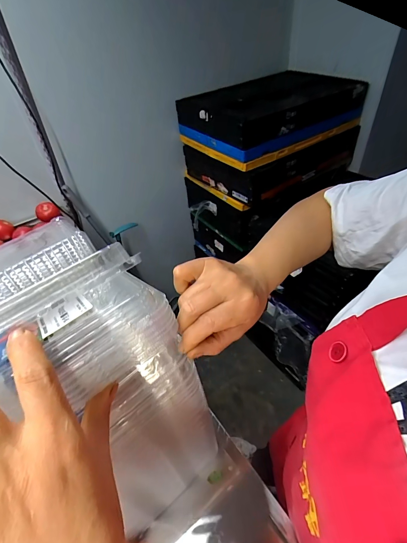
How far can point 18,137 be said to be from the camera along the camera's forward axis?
788 millimetres

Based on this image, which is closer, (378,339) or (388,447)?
(388,447)

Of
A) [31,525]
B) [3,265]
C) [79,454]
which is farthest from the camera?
[3,265]

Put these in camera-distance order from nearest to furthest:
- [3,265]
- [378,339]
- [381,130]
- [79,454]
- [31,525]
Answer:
[31,525] < [79,454] < [378,339] < [3,265] < [381,130]

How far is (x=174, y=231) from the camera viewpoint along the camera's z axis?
4.158 feet

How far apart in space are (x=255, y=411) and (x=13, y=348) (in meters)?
1.157

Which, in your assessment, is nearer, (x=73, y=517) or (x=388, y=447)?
(x=73, y=517)

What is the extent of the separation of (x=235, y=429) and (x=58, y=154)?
3.818 feet

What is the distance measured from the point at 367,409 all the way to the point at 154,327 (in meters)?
0.176

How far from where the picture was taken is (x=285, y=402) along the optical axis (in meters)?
1.148

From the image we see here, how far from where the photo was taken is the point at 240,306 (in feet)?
0.792

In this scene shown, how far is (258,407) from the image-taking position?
3.772ft

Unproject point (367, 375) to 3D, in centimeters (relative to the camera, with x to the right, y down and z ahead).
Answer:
(13.0, 8.2, 22.5)

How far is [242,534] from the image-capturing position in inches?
19.48

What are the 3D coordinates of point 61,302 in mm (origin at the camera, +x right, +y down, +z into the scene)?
(-128, 28, 257)

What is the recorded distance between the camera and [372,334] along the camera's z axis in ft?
0.773

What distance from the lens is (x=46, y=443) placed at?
0.137 metres

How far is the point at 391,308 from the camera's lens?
0.757ft

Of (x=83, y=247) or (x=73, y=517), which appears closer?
(x=73, y=517)

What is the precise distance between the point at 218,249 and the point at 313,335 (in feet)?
1.629

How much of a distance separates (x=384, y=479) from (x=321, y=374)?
0.297ft

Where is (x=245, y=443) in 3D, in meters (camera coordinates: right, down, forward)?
(0.151, 0.615, 1.013)

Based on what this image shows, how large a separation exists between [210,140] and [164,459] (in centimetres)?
84.3
